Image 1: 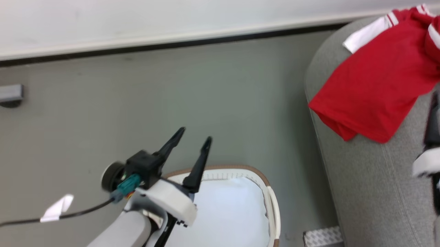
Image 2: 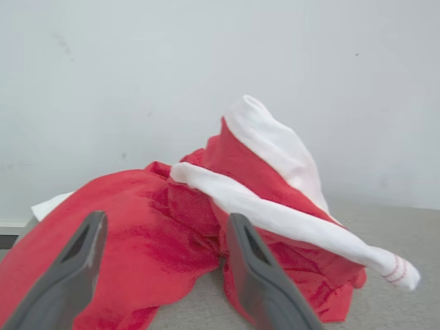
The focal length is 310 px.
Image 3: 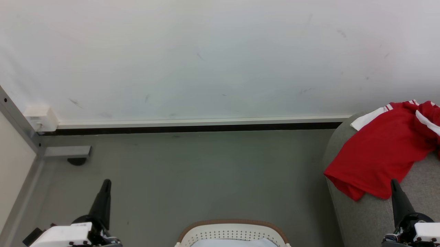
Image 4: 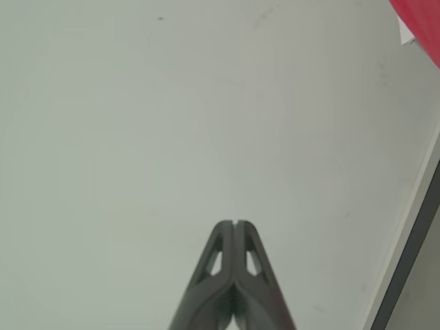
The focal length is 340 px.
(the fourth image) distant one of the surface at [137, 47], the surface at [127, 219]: the surface at [127, 219]
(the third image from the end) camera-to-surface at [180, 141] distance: 605 millimetres
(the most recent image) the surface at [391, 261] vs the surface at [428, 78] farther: the surface at [391, 261]
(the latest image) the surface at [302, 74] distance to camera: 608 millimetres
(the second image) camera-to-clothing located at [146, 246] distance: 208 millimetres
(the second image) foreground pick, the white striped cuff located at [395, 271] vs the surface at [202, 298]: the white striped cuff located at [395, 271]
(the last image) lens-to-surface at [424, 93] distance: 619 millimetres
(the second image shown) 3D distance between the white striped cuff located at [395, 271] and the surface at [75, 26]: 481 millimetres
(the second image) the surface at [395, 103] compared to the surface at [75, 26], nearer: the surface at [75, 26]
